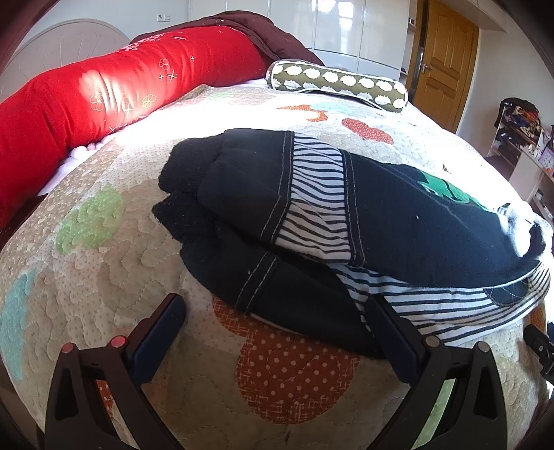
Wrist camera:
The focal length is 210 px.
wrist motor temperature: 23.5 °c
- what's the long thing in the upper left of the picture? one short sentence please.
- it's a long red bolster pillow.
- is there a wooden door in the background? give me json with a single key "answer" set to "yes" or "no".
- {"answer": "yes"}
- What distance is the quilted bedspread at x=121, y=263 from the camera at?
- 11.6 centimeters, roughly.
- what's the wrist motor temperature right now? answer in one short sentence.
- the wrist motor is at 23.5 °c.
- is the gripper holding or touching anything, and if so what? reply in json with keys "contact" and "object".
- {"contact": true, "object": "dark and striped folded fabric"}
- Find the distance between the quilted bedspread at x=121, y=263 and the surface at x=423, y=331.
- approx 18.7 centimeters
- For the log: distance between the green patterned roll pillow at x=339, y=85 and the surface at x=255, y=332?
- Around 60.9 centimeters.
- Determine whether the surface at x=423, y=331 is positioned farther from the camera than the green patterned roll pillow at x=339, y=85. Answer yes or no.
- No
